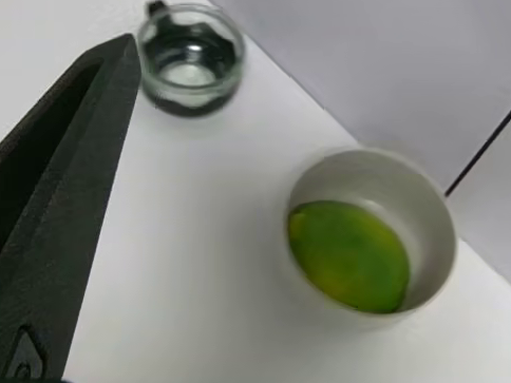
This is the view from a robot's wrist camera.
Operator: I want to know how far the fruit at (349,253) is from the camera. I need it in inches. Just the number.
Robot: 19.2
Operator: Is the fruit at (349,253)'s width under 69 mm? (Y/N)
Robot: N
